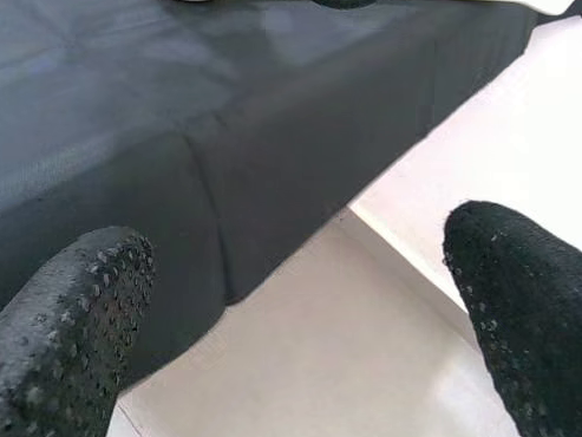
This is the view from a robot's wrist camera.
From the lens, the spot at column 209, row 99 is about 20.8 centimetres away.
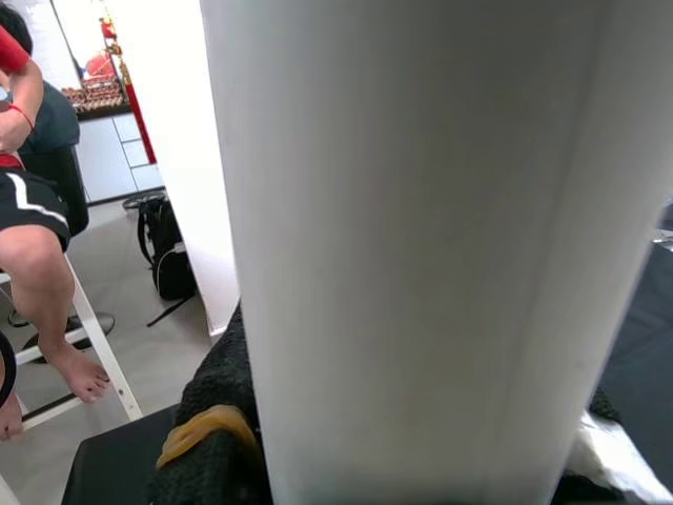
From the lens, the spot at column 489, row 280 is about 4.7 centimetres away.
